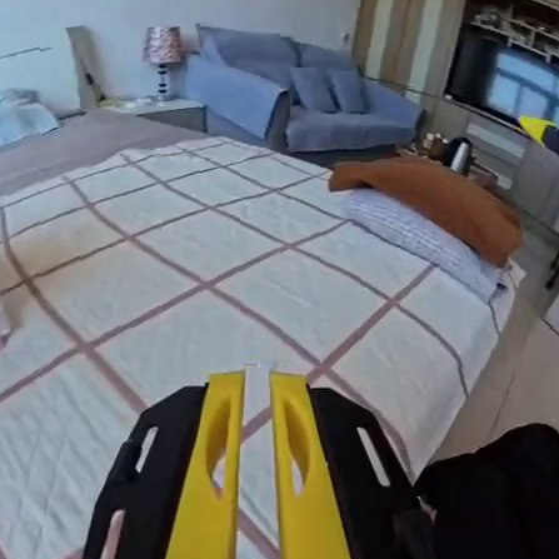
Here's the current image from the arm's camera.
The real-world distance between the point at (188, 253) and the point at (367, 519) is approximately 55.3 cm.
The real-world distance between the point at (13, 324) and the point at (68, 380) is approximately 17.2 cm.
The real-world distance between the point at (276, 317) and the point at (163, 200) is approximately 48.3 cm.
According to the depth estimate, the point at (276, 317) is 47.7 cm from the camera.
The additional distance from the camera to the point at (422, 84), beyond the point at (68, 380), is 329.2 cm.
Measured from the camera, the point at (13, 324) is 41.4 cm away.
